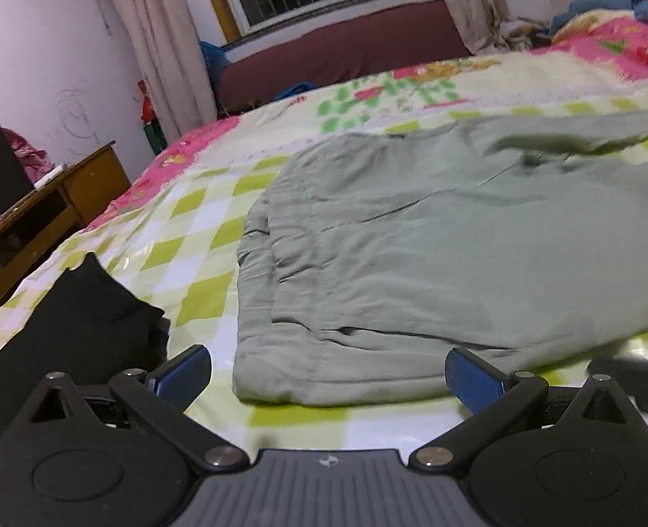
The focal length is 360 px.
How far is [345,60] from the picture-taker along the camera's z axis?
6.236 feet

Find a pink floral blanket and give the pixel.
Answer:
(624, 47)

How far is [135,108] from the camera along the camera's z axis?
212.9 cm

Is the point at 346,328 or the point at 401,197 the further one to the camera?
the point at 401,197

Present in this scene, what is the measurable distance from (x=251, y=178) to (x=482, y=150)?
0.311m

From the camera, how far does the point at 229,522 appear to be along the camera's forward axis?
43 millimetres

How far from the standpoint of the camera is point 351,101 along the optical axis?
86.3cm

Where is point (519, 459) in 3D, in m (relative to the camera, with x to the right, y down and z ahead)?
(0.037, 0.037, 0.053)

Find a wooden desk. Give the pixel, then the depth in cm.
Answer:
(36,215), 107.9 cm

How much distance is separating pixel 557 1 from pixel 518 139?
2218mm

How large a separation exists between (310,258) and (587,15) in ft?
4.465

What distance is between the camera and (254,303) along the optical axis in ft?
0.888

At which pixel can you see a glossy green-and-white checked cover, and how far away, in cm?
(190, 244), 41.1 cm

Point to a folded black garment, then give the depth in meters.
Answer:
(78, 311), 0.285 meters

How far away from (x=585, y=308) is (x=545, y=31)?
6.611 ft

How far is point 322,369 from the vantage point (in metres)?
0.193

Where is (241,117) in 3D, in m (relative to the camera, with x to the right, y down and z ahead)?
(-0.313, -0.551, 1.255)

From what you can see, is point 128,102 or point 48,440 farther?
point 128,102

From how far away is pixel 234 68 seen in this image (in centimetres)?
207.0

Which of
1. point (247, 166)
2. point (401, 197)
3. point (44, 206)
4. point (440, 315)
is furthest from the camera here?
point (44, 206)

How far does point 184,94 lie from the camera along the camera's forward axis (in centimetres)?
207.0
